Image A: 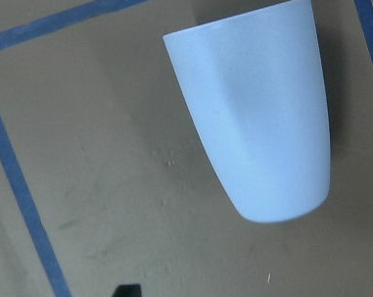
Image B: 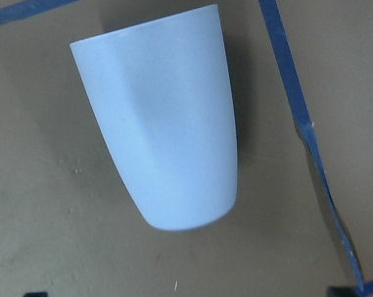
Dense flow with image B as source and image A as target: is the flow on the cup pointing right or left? right
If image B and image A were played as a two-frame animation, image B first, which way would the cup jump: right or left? right
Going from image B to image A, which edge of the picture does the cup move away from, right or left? left
